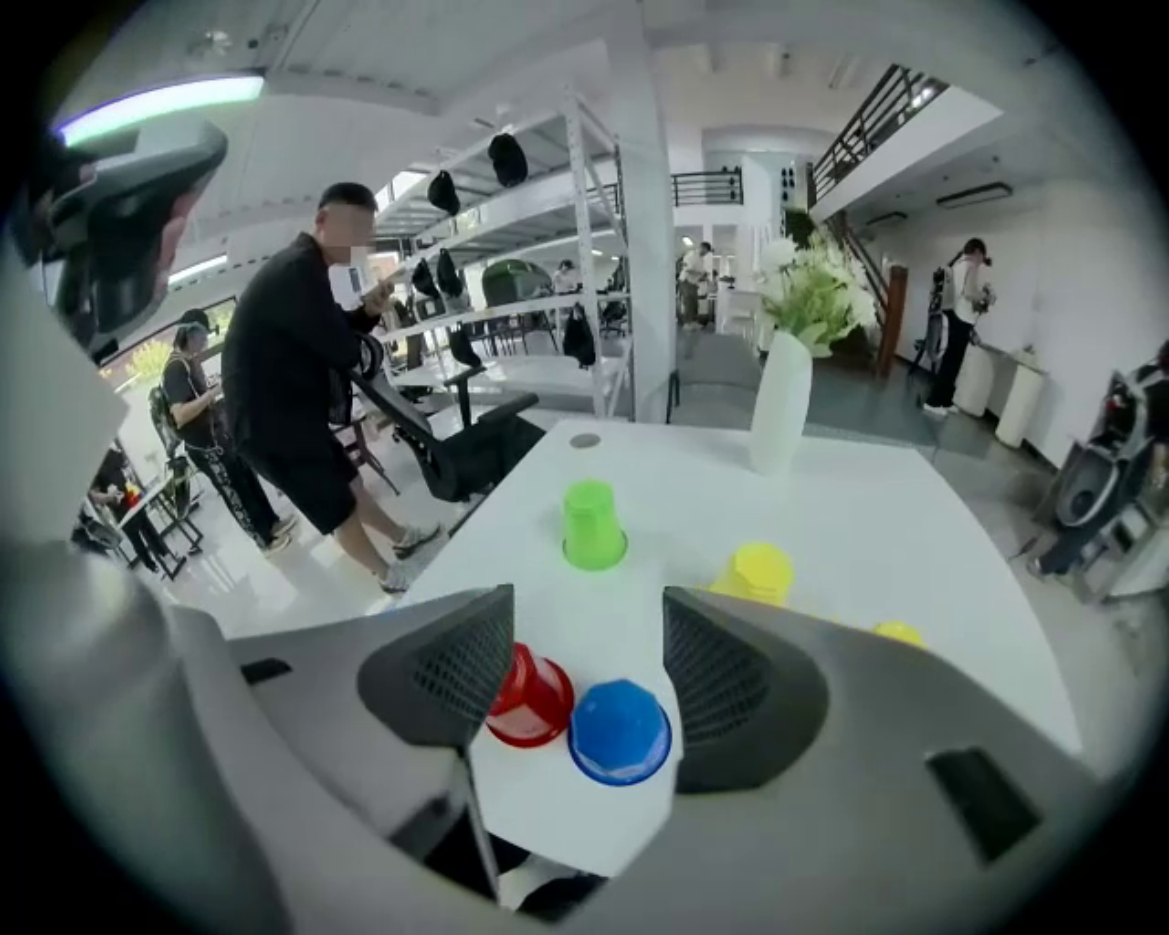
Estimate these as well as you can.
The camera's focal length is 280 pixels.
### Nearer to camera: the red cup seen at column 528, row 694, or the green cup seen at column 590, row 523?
red cup

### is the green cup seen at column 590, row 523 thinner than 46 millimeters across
Nope.

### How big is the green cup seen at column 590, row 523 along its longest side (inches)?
3.8

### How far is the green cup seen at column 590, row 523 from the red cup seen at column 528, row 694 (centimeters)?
15.3

